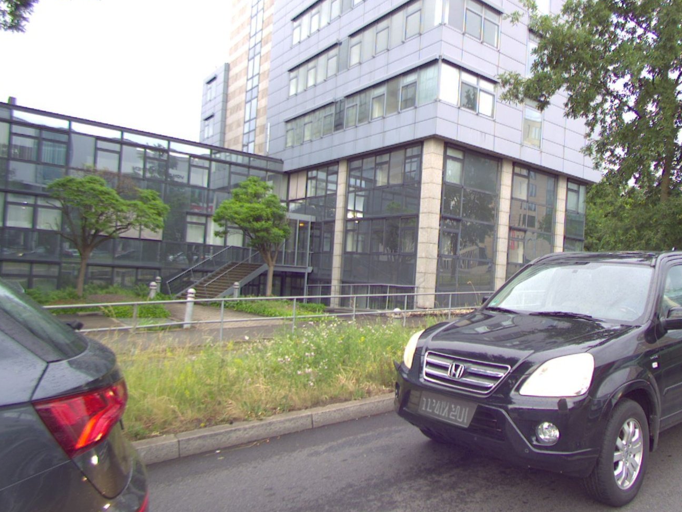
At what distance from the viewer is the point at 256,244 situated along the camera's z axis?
27823mm

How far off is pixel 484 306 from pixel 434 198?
19.5m

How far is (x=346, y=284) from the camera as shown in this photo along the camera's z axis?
1017 inches

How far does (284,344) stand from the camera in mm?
6715

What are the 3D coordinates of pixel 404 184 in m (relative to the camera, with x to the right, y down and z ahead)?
(3.15, -3.38, 25.63)

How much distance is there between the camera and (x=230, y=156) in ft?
112

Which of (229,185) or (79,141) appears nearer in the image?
(79,141)

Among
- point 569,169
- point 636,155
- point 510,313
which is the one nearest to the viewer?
point 510,313

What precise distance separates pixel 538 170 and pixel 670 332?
26638 mm

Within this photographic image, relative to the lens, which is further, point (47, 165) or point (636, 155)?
point (47, 165)

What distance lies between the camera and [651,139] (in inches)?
451

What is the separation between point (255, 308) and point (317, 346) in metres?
17.0

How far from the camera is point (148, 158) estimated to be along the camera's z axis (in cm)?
3164

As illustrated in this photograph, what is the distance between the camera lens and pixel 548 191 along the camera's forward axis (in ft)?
94.6

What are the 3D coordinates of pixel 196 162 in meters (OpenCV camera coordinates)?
(-9.36, -5.87, 35.61)

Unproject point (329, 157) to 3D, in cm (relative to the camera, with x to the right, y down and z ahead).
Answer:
(-64, -556, 3097)

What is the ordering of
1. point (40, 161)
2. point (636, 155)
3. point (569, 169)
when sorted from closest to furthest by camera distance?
point (636, 155)
point (569, 169)
point (40, 161)

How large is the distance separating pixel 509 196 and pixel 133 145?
21.2 meters

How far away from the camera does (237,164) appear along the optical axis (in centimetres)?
3437

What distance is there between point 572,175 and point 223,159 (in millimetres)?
21414

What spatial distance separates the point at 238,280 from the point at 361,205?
7.85 m

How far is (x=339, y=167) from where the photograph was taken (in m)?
30.7

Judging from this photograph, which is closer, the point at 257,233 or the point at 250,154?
the point at 257,233
